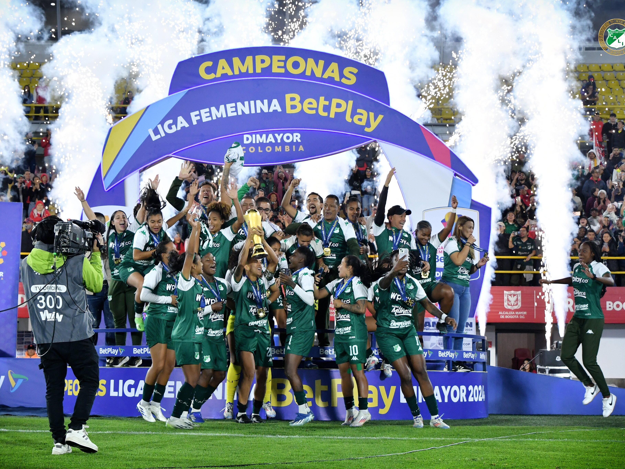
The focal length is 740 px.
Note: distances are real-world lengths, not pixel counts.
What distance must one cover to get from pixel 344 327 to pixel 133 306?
9.53 feet

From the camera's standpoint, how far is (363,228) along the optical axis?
9346 millimetres

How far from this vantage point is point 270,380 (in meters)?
8.59

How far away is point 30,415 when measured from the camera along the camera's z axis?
351 inches

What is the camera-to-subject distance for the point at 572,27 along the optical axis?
24.9 m

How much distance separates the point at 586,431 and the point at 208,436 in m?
4.18

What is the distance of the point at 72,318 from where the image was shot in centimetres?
566

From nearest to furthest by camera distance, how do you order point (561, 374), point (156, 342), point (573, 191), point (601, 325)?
point (156, 342)
point (601, 325)
point (561, 374)
point (573, 191)

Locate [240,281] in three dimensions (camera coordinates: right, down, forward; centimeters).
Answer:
(-77, 50, 792)

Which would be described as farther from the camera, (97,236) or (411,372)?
(411,372)

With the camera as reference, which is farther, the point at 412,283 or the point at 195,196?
the point at 195,196

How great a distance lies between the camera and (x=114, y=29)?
24895 mm

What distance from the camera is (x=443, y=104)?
76.3 feet

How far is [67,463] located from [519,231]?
12.4 meters

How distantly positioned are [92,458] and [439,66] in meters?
21.1

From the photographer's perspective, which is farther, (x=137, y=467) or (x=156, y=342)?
(x=156, y=342)

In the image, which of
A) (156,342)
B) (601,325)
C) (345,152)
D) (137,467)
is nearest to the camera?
(137,467)

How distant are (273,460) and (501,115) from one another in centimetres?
1914

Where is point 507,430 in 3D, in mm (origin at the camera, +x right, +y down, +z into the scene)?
(2130, 2140, 8124)

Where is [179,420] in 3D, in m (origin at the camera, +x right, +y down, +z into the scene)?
(-1.33, 1.86, 7.40)

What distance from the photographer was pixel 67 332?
5623 mm

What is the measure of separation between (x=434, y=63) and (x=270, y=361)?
60.1 ft

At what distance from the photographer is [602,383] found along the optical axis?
9827 millimetres
